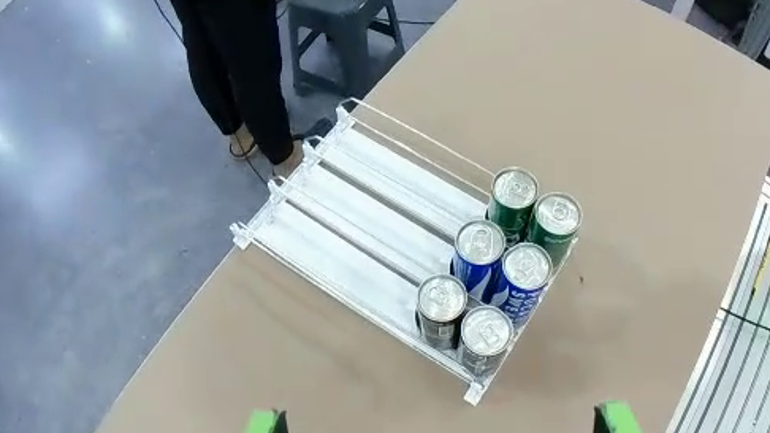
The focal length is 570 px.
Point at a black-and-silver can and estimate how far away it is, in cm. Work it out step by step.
Pixel: (488, 330)
Edges: (461, 339), (508, 344)
Size in the image = sqrt((508 - 461)**2 + (344 - 339)**2) = 47 px
Real size ~ 4.7 cm
Distance from the camera = focal length * real size / size in the image = 570 * 4.7 / 47 = 57.0 cm
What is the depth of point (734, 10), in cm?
217.1
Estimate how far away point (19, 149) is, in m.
1.86
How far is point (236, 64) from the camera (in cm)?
127.7
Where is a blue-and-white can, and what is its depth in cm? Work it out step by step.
Pixel: (526, 267)
Edges: (501, 273), (542, 293)
Size in the image = sqrt((542 - 501)**2 + (293 - 273)**2) = 46 px
Real size ~ 4.7 cm
Distance from the camera = focal length * real size / size in the image = 570 * 4.7 / 46 = 58.2 cm
